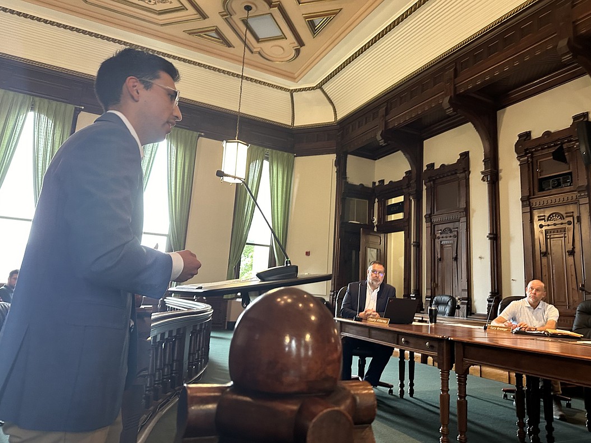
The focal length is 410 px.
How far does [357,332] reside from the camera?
347 cm

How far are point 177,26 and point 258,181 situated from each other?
10.3 ft

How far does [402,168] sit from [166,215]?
466cm

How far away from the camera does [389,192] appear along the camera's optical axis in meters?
8.17

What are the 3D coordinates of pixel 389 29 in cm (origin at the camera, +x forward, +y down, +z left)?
(599, -285, -139)

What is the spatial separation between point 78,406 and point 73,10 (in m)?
7.34

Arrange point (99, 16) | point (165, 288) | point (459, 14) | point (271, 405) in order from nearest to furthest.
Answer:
point (271, 405)
point (165, 288)
point (459, 14)
point (99, 16)

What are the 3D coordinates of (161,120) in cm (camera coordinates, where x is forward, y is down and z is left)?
(99, -25, 33)

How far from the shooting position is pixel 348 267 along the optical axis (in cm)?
805

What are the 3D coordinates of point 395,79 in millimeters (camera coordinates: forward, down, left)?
(6733, -2365, -1659)

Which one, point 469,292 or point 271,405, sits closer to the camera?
point 271,405

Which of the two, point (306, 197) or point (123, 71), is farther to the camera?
point (306, 197)

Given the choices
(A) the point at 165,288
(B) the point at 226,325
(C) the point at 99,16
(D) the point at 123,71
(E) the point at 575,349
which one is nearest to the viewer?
(A) the point at 165,288

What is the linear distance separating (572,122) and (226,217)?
19.3 feet

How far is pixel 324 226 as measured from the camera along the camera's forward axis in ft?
27.2

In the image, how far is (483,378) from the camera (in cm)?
494

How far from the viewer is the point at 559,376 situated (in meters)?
1.92

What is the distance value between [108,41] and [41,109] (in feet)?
5.37

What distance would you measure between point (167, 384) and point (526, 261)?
482 centimetres

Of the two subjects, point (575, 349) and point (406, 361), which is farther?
point (406, 361)

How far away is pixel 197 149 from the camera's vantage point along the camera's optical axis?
8.11 meters

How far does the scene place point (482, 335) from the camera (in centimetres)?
274

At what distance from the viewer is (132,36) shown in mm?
6920
